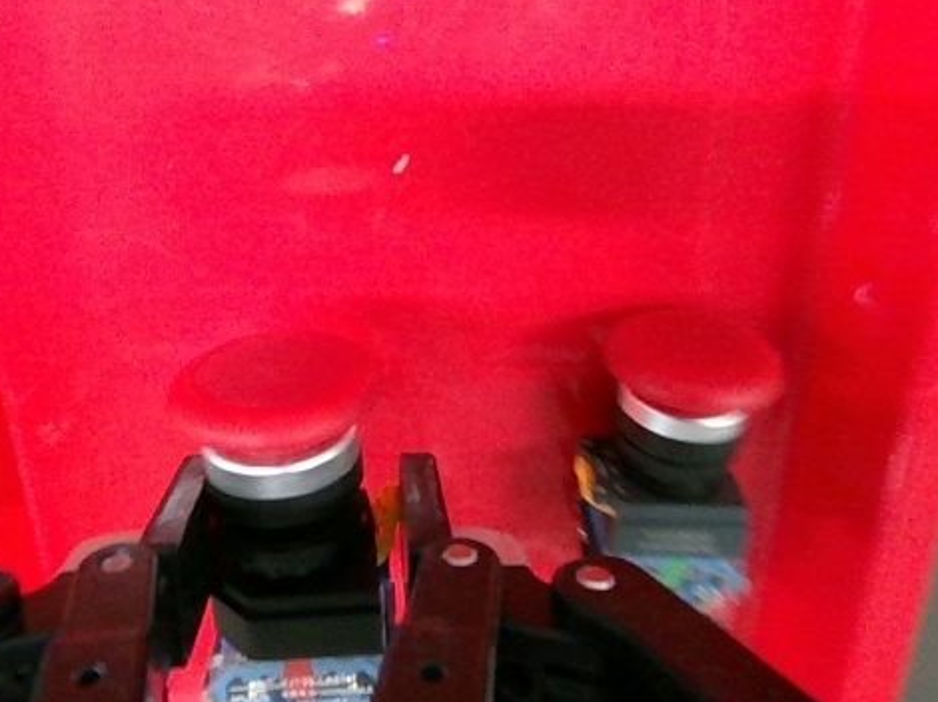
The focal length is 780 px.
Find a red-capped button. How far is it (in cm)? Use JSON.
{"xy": [693, 361], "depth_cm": 17.9}
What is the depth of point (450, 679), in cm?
8.5
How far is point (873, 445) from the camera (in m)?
0.182
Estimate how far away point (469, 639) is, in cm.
9.1
